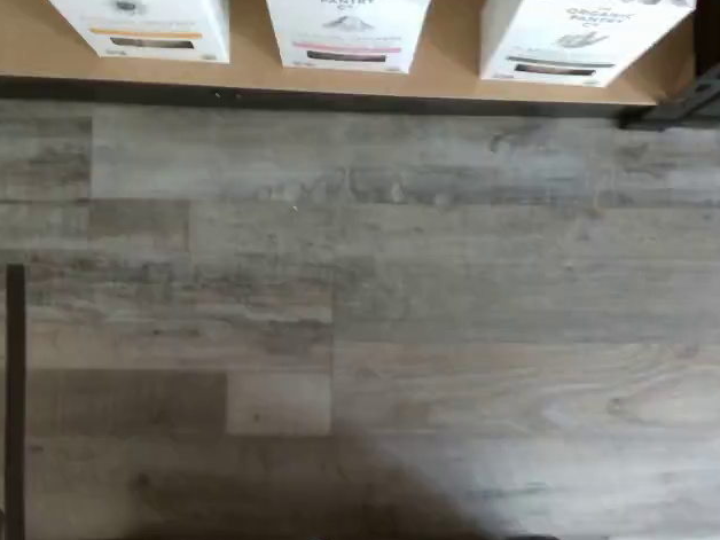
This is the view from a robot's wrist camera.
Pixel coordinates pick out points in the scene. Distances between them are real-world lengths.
- Distance (pixel column 1, row 250, pixel column 381, row 421): 42.2 cm.
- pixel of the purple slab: No purple slab visible.
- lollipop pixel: Not visible.
- camera range to pixel column 304, row 251: 71.9 cm.
- the bottom shelf at pixel column 454, row 59 z-depth: 66.9 cm.
- white box position in the image: column 582, row 33
